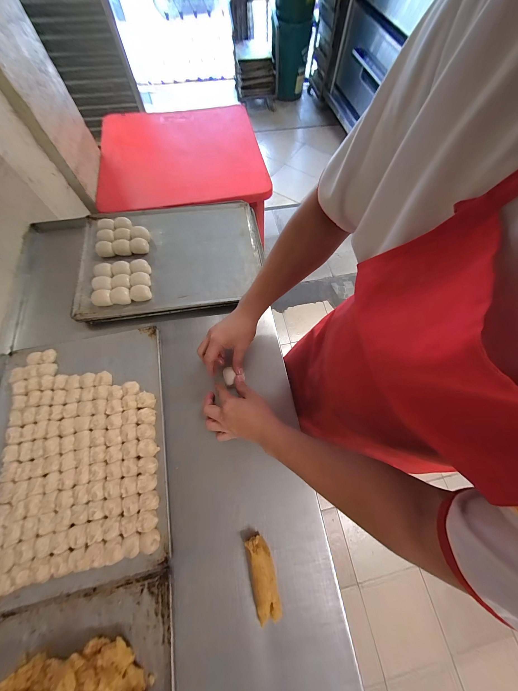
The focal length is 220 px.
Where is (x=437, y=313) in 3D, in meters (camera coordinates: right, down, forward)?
(0.126, -0.023, 0.159)

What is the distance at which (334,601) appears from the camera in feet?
1.238

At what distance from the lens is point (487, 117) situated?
13.7 cm

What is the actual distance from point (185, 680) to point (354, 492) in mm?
391

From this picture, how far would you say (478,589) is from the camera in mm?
182

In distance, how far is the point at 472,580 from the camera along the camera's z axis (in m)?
0.186

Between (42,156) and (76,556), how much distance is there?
3.716 ft

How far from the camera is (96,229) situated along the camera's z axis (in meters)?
0.608

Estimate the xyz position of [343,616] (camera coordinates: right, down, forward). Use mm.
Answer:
(140, 449, 373)

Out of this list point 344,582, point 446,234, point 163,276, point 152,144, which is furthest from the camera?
point 152,144

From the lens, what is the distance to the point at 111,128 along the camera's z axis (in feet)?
3.694

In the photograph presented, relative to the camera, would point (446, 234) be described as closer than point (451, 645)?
Yes

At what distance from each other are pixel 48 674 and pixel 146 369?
45.5 centimetres

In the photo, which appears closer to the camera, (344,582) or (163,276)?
(163,276)

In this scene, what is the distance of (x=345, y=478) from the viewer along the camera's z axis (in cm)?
30.3

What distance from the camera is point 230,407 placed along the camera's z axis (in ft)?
1.310

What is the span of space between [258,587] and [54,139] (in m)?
1.410

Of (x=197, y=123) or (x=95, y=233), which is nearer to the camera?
(x=95, y=233)

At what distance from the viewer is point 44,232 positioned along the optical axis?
661 mm

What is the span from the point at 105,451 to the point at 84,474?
4.7 cm

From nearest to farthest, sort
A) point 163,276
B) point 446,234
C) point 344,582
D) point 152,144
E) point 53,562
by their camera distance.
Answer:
1. point 446,234
2. point 53,562
3. point 163,276
4. point 344,582
5. point 152,144

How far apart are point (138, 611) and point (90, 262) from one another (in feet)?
2.342

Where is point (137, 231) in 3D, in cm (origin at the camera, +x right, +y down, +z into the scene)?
(-32.8, -30.6, 60.4)
